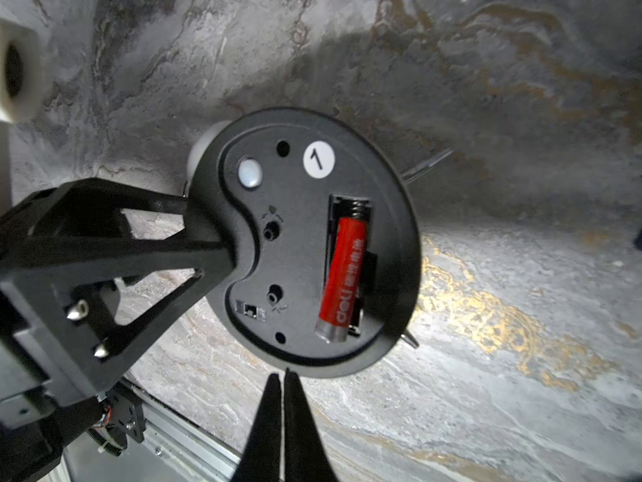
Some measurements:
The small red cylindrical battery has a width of 1.1 centimeters.
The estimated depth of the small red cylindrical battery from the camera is 10.1 centimeters.
